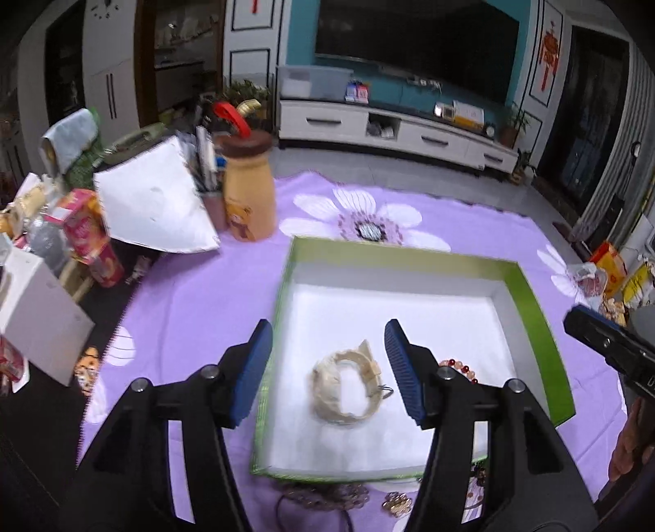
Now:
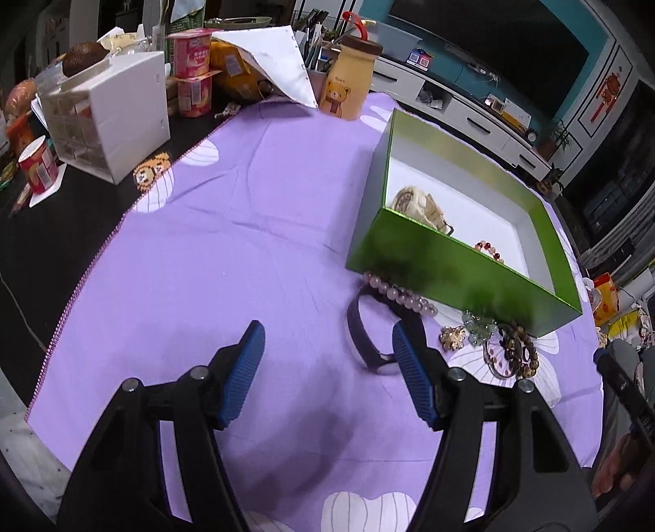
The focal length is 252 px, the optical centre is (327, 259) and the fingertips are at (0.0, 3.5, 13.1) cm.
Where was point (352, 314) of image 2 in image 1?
[277, 512]
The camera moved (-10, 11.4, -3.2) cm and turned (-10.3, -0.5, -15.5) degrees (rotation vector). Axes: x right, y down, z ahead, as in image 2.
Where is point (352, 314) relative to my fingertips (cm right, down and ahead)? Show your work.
Same point in image 1: (277, 512)
Lens distortion: too large to triangulate
Depth ≈ 17.8 cm
Right of the camera = (x − centre x) × depth / focal length = (352 − 327) × 17.8 / 252 = 1.8 cm
Down from the camera = (y − centre y) × depth / focal length = (314 − 259) × 17.8 / 252 = 3.9 cm
Offset = (right, down, depth) − fingertips = (1.8, 3.9, 17.8) − (0.0, 3.5, 13.1) = (1.8, 0.4, 4.7) cm
Between the fingers? no
